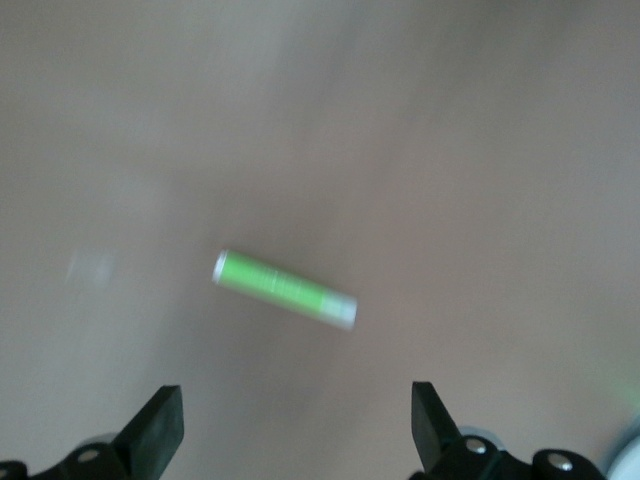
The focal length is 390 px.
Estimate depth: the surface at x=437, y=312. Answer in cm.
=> 38.5 centimeters
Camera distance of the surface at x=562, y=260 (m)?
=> 0.398 meters
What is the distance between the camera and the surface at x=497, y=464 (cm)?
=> 9.7 centimeters
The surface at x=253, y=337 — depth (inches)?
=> 13.9 inches
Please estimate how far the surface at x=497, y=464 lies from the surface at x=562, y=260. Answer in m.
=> 0.365 meters
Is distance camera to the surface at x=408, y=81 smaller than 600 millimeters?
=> Yes
